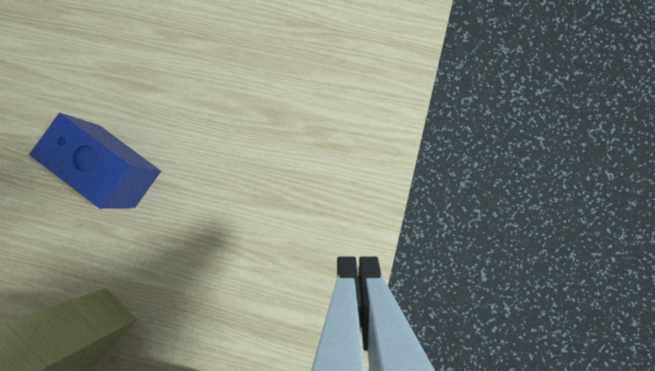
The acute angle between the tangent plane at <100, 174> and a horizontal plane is 0 deg.
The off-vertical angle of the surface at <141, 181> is 0 deg.
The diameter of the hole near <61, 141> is 0.007 meters.
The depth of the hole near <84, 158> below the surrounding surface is 0.004 meters.
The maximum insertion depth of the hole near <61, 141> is 0.004 meters.
